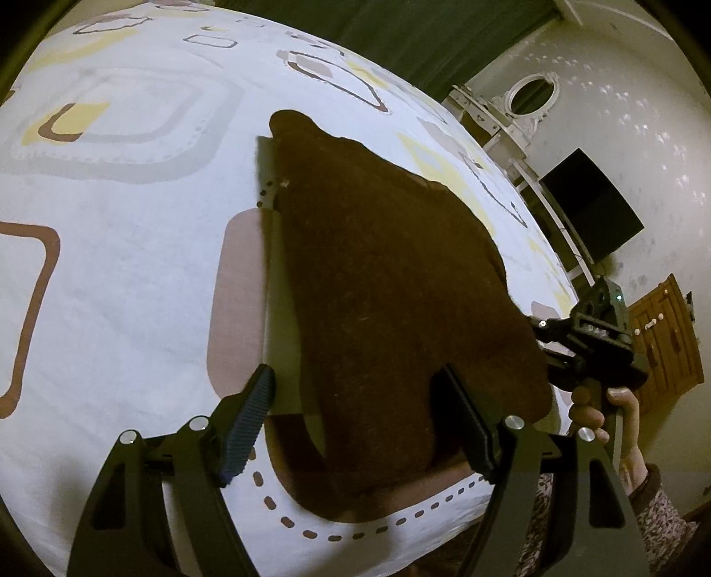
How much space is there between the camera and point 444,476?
0.112 metres

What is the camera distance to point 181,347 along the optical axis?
0.275 feet

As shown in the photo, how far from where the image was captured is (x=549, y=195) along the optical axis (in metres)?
1.430

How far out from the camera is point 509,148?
5.459ft

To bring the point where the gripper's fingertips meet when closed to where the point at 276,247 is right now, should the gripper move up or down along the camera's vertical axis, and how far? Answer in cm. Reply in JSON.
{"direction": "up", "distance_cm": 5.9}

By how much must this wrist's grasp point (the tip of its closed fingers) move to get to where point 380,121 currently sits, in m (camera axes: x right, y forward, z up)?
(0.048, 0.298, 0.354)

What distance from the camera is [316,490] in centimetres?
8.2

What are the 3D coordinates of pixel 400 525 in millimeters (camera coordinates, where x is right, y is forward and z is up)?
(21, 88, -104)

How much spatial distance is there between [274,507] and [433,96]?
305.7cm

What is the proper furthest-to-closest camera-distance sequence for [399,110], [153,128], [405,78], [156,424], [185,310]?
1. [405,78]
2. [399,110]
3. [153,128]
4. [185,310]
5. [156,424]

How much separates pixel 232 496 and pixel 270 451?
0.076ft

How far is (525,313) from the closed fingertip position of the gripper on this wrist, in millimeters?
347

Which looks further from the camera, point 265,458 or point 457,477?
point 457,477

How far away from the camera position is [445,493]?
0.108 m

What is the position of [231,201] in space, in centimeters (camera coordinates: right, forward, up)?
(-6.7, 13.1, 5.1)

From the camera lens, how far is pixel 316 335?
3.96 inches

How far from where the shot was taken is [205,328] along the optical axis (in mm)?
93

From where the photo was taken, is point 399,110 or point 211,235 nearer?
point 211,235

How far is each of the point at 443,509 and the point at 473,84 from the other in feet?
10.414

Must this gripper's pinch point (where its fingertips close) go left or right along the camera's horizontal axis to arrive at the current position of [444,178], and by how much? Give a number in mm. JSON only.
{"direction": "right", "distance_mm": 164}

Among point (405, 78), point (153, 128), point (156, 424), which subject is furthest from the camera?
point (405, 78)

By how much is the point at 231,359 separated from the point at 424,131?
2.248ft

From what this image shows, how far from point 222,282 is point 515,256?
514mm

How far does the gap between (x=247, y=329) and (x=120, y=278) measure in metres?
0.060

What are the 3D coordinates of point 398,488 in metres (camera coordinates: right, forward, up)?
(0.020, 0.098, -0.087)

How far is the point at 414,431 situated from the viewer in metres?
0.092

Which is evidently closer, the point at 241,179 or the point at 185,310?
the point at 185,310
